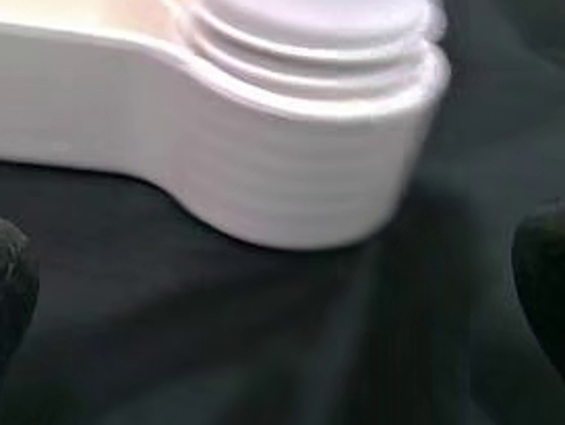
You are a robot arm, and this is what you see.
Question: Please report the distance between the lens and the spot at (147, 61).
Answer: 151 millimeters

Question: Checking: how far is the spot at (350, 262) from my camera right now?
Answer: 163 millimeters

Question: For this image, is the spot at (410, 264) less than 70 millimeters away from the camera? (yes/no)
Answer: No

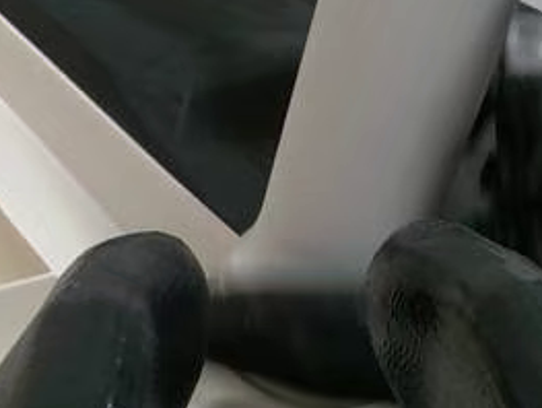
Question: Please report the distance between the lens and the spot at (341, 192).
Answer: 158 millimeters

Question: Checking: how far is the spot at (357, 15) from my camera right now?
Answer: 145 millimeters

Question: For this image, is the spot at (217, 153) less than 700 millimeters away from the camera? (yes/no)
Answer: Yes

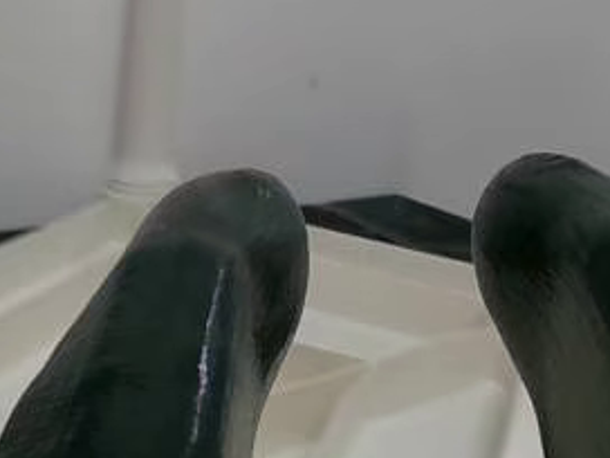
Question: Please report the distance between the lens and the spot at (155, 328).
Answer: 66 millimeters

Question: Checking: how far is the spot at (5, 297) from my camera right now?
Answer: 449 millimeters

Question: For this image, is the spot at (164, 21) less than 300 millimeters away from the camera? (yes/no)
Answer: No

